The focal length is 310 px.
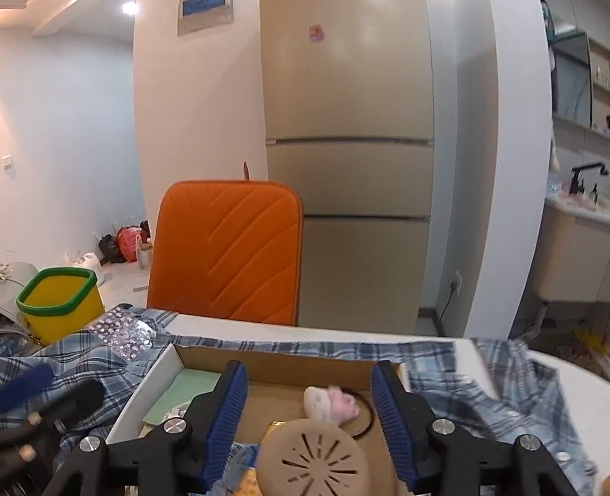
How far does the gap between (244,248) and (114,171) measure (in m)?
2.994

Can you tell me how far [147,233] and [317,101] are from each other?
7.652 feet

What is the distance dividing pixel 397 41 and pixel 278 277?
80.5cm

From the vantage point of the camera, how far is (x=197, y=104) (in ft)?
4.501

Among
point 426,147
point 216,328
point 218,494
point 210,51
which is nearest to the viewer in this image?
point 218,494

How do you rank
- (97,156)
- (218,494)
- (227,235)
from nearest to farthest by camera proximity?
(218,494)
(227,235)
(97,156)

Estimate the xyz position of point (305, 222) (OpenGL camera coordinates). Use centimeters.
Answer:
(0.1, 8.2, -99.0)

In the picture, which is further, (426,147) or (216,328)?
(426,147)

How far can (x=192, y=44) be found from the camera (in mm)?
1250

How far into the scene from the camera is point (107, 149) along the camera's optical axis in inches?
98.28

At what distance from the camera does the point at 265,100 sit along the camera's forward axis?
2.830 ft

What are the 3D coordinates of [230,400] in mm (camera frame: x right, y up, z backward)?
(-25, -49, -88)

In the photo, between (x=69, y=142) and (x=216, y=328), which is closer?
(x=216, y=328)

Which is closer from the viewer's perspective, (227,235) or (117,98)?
(227,235)

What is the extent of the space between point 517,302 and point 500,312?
0.086 meters

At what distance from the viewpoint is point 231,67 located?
1.280m

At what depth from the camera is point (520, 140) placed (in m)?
0.816

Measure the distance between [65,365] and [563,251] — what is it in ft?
4.900

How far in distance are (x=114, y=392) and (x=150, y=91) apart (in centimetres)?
164.8

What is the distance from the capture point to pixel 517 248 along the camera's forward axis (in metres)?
0.948

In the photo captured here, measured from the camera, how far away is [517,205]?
2.939 ft

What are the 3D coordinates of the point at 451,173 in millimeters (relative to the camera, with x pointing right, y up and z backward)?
(702, 381, -1324)

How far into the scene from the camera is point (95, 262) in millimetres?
2170
